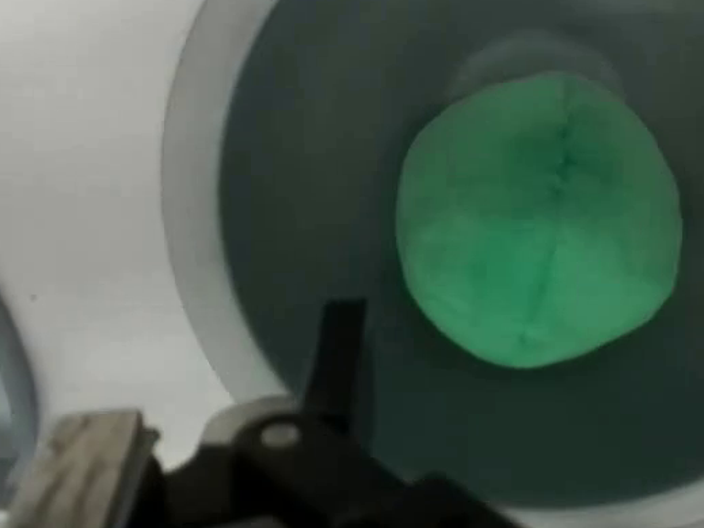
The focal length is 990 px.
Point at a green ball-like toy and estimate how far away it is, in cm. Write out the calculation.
Position in the image: (537, 193)
Edges: (407, 285), (662, 157)
Size in the image = √((662 − 407)² + (285 − 157)²) = 285 px
Actual size ≈ 5.4 cm
Distance = focal length × actual size / size in the image = 990 × 5.4 / 285 = 18.8 cm
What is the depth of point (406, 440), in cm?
21.2
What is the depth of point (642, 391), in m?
0.217
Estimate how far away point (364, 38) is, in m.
0.194
